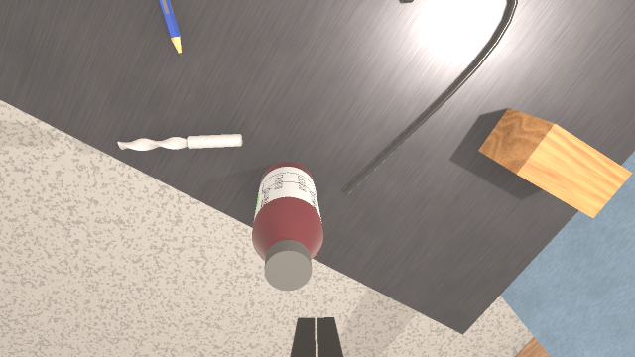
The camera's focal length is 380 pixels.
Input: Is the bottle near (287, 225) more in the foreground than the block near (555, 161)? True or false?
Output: True
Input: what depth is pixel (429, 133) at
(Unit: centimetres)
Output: Close to 35.7 cm.
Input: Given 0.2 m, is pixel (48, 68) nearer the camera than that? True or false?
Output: False
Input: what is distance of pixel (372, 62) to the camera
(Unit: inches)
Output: The depth is 13.0 in.
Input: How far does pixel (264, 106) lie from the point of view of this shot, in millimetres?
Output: Depth: 336 mm.
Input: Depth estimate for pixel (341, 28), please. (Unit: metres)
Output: The depth is 0.317 m.
